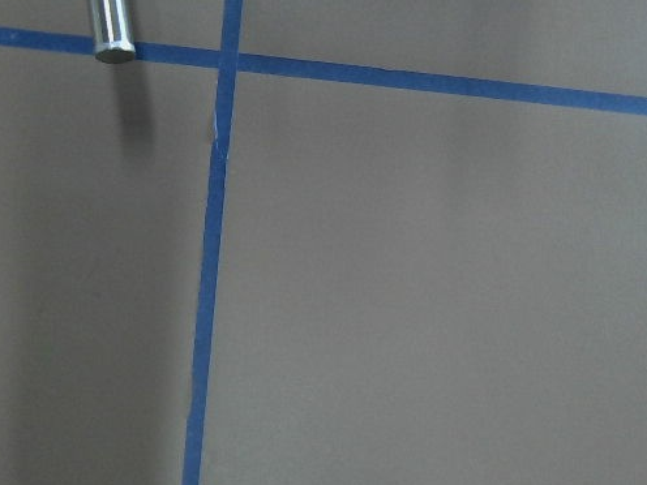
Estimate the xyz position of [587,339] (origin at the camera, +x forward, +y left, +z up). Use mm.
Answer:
(358, -157, -58)

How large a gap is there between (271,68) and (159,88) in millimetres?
64

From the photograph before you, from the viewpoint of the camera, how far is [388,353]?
352 millimetres

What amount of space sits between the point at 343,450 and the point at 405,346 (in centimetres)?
7.1

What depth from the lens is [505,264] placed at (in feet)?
1.16

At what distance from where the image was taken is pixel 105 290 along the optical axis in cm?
34.2

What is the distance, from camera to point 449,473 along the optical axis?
0.36 m

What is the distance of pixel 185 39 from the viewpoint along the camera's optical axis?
33.7cm

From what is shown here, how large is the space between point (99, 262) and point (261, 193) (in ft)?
0.33

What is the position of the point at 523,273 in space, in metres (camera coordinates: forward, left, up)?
(0.354, -0.117, -0.018)

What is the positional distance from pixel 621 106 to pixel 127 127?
0.932 ft

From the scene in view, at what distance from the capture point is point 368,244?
1.142 ft

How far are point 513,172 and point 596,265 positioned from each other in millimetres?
75

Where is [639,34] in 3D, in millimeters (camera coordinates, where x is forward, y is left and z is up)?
(350, -183, 121)

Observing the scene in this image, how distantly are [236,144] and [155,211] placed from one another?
0.06 metres

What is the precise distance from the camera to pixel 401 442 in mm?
355

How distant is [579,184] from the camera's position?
353 millimetres

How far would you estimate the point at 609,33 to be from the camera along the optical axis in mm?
349
